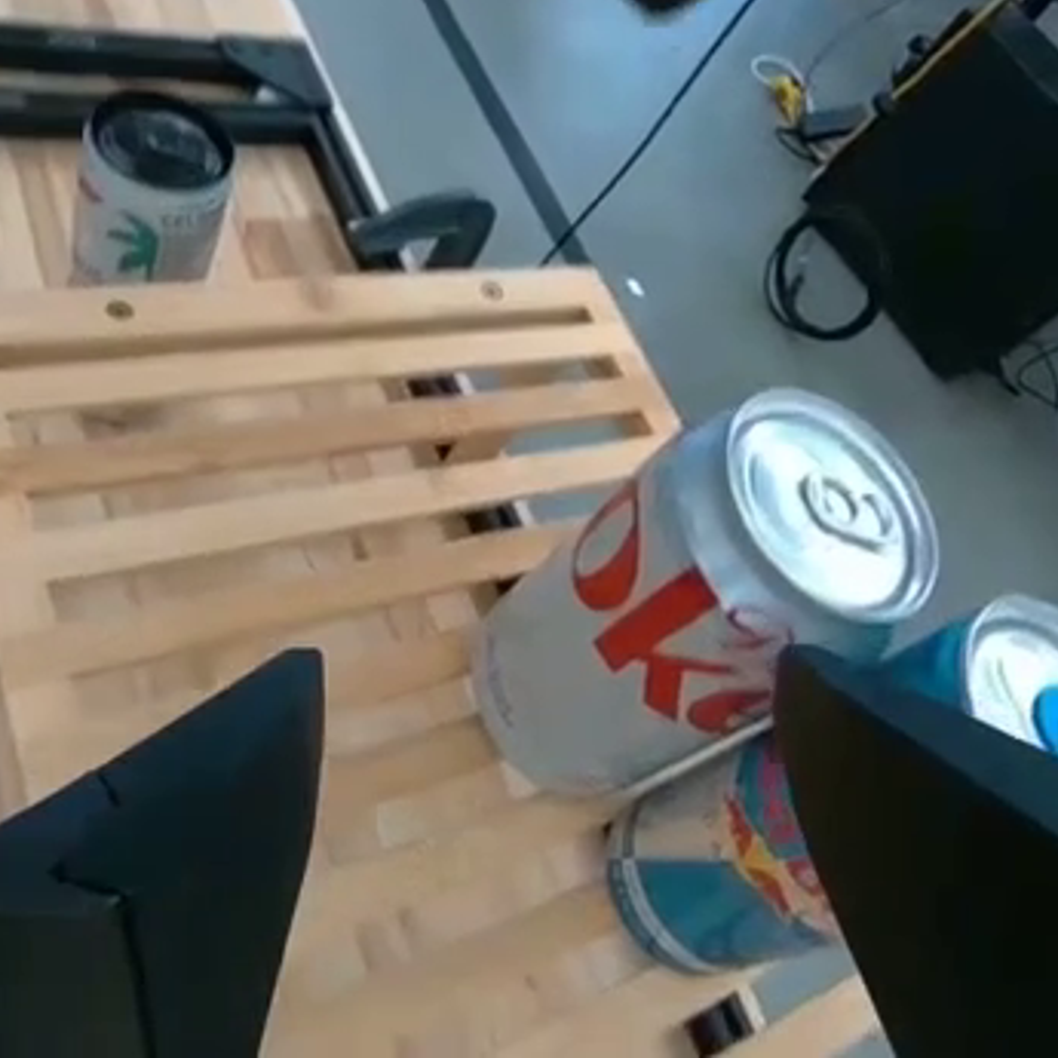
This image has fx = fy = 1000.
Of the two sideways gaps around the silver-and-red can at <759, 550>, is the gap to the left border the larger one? yes
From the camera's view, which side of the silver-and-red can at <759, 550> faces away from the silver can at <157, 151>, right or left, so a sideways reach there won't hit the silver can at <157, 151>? right
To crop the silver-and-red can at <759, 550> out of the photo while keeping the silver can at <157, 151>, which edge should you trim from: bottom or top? bottom
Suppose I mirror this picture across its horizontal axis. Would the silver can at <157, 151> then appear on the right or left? left
